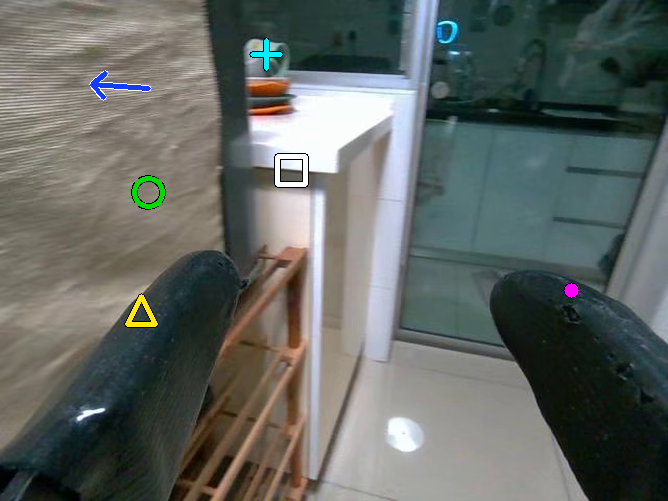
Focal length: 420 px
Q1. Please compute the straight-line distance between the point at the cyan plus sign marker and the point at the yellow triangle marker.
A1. 35.2 in.

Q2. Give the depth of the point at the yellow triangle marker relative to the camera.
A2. 2.7 in.

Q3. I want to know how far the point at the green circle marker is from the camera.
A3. 12.2 in.

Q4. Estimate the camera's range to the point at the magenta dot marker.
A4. 3.0 in.

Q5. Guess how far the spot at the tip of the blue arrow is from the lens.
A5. 9.9 in.

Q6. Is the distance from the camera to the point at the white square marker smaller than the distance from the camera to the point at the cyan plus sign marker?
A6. Yes.

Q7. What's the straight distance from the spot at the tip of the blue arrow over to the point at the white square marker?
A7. 14.7 in.

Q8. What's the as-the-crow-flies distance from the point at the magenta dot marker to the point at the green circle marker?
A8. 11.8 in.

